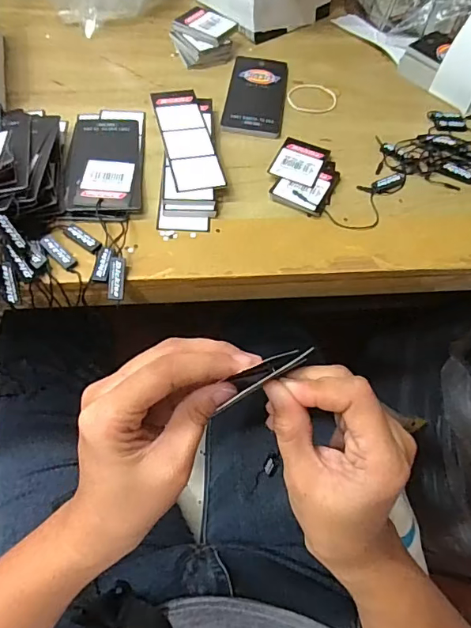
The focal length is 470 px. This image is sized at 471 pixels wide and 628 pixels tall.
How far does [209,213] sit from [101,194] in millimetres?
77

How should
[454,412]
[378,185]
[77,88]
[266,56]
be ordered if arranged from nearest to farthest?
1. [378,185]
2. [77,88]
3. [266,56]
4. [454,412]

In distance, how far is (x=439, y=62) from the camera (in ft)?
1.40

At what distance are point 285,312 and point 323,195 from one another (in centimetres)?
24.1

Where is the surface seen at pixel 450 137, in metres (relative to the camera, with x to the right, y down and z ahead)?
(0.184, -0.152, 0.401)

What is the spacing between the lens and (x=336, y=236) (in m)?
0.34

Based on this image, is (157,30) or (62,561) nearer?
(62,561)

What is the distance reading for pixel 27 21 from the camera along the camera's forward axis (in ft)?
1.49

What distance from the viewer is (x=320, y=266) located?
32.3cm

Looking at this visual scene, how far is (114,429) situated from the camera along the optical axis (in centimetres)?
20.0

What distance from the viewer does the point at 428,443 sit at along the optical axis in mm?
859

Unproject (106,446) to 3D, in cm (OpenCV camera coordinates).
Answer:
(-5.5, 5.7, 20.1)

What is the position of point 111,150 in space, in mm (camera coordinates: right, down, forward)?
(-97, -127, 363)

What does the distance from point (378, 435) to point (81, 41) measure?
17.78 inches

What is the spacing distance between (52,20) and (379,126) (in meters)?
0.34

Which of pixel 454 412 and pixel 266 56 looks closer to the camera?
pixel 266 56

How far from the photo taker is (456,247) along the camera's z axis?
34.3 centimetres

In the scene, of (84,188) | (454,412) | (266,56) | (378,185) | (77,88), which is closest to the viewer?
(84,188)

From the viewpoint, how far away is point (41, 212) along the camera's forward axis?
317 millimetres

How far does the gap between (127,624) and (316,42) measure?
0.54 metres

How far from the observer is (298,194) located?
34.9 centimetres

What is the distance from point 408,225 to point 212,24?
27.1cm

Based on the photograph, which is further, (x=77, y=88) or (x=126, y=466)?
(x=77, y=88)
